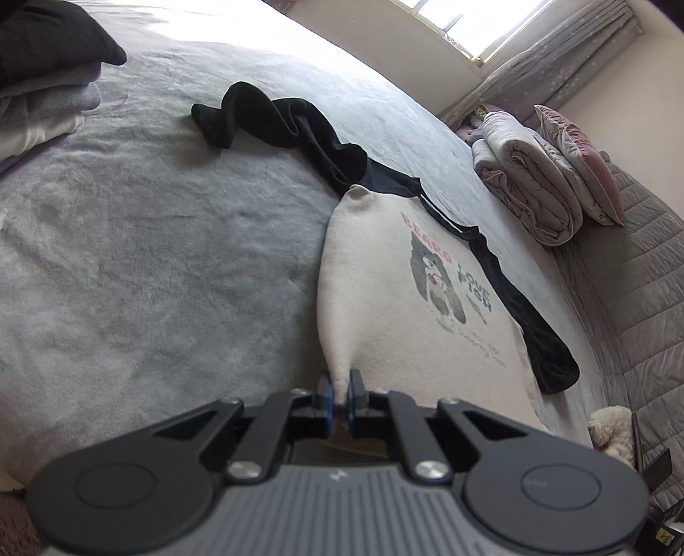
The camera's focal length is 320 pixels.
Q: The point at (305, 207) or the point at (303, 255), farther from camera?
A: point at (305, 207)
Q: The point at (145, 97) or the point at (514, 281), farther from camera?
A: point at (514, 281)
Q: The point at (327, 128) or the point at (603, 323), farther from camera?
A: point at (603, 323)
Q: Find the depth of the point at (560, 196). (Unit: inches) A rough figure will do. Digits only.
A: 39
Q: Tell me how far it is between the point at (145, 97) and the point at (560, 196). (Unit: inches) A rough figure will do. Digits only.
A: 52
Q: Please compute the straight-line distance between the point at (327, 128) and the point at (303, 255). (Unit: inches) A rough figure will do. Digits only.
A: 10
